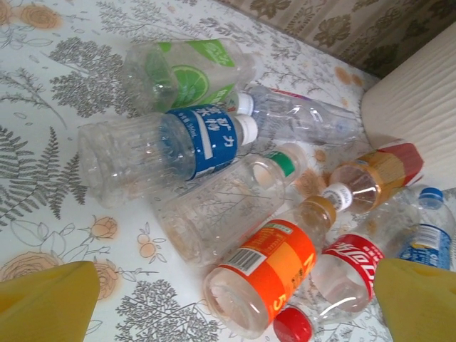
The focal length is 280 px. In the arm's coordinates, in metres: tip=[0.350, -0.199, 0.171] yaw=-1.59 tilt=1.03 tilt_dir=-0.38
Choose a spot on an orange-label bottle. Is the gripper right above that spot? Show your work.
Orange-label bottle: pixel (276, 259)
Spot straight below the gripper: (136, 297)
Error right in the picture ≈ 0.089 m
Error up in the picture ≈ 0.025 m
Picture right, in the arm's axes = (cos(yaw), sin(yaw)) = (cos(-1.59), sin(-1.59)) = (-0.019, -1.000)
Picture up, in the arm's axes = (-sin(yaw), cos(yaw)) = (1.000, -0.019)
Move = error right · picture right + error up · picture up = 0.089 · (-0.019, -1.000) + 0.025 · (1.000, -0.019) = (0.023, -0.089) m
Target = tip + move = (0.350, -0.199) + (0.023, -0.089) = (0.373, -0.288) m
Distance to move = √(0.023² + (-0.089)²) = 0.092 m
Lined up (within 0.02 m)? 0.092 ≥ 0.02, so no
